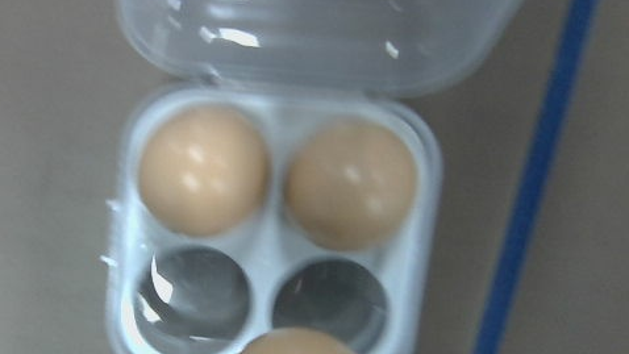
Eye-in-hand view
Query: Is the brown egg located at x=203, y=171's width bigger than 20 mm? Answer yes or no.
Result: yes
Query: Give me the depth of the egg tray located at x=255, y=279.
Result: 20.8 cm from the camera.
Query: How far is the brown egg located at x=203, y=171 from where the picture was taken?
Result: 17.4 cm.
